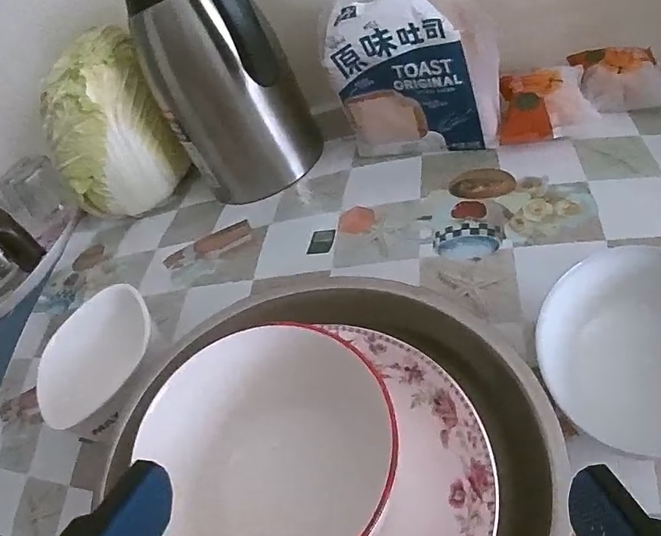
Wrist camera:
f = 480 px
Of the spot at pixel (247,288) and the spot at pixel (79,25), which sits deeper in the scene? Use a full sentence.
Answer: Between the spot at pixel (79,25) and the spot at pixel (247,288), the one that lies farther from the camera is the spot at pixel (79,25).
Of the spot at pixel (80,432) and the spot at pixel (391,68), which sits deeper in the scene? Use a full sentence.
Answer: Between the spot at pixel (391,68) and the spot at pixel (80,432), the one that lies farther from the camera is the spot at pixel (391,68).
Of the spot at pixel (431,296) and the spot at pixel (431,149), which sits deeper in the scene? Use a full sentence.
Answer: Between the spot at pixel (431,149) and the spot at pixel (431,296), the one that lies farther from the camera is the spot at pixel (431,149).
